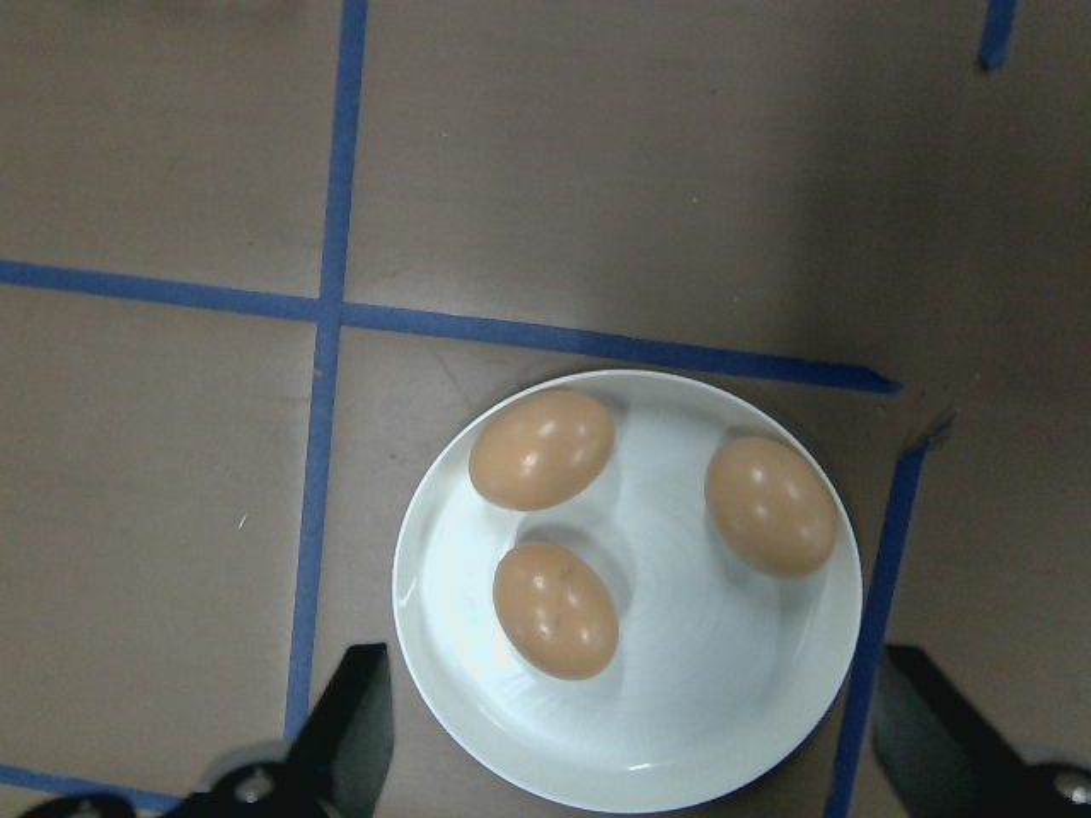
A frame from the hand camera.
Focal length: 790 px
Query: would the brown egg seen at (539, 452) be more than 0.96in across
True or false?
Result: True.
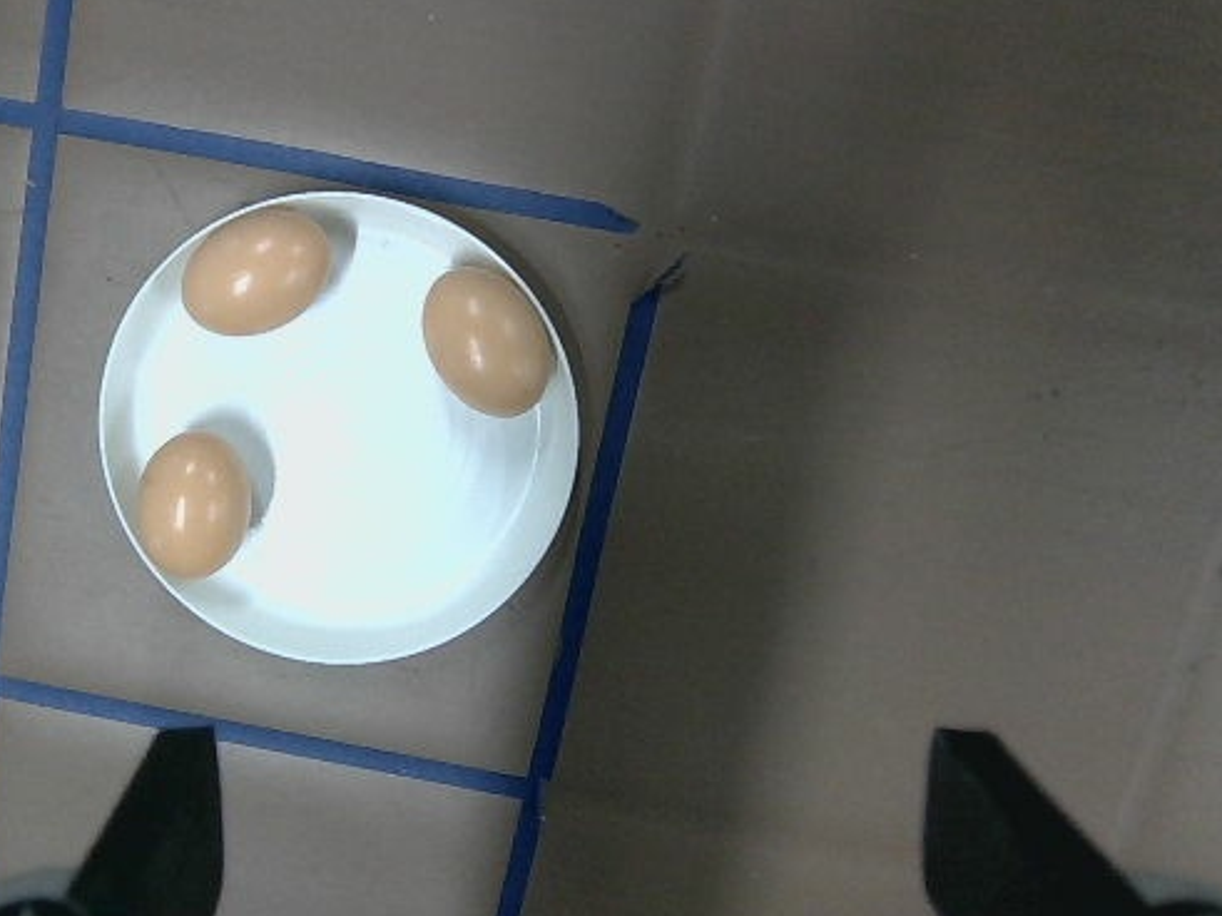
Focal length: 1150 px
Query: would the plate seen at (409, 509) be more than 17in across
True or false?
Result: False.
